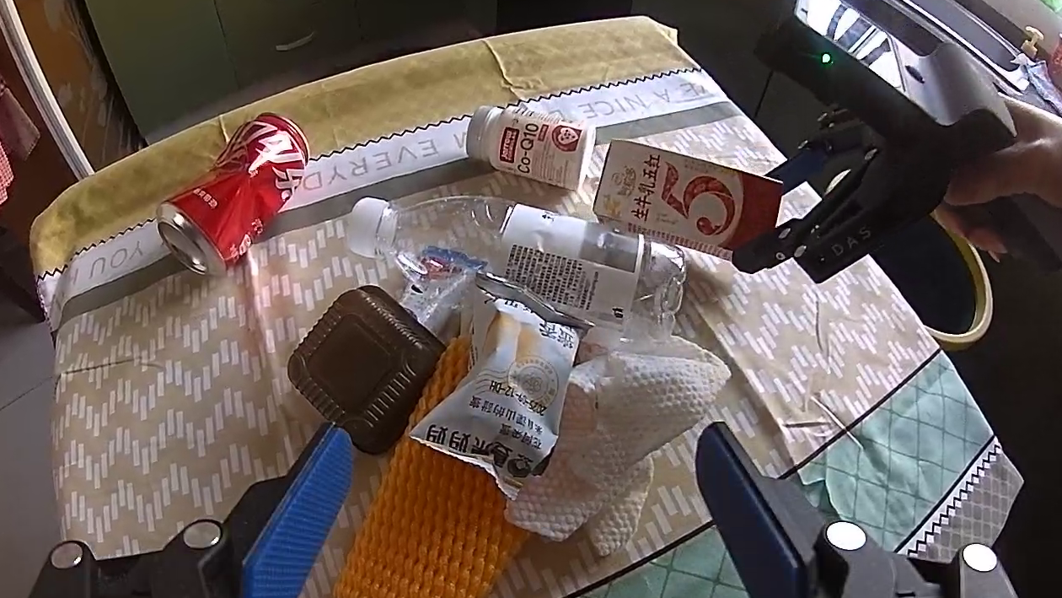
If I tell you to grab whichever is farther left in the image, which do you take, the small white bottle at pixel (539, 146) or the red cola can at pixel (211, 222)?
the red cola can
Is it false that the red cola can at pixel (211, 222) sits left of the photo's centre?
no
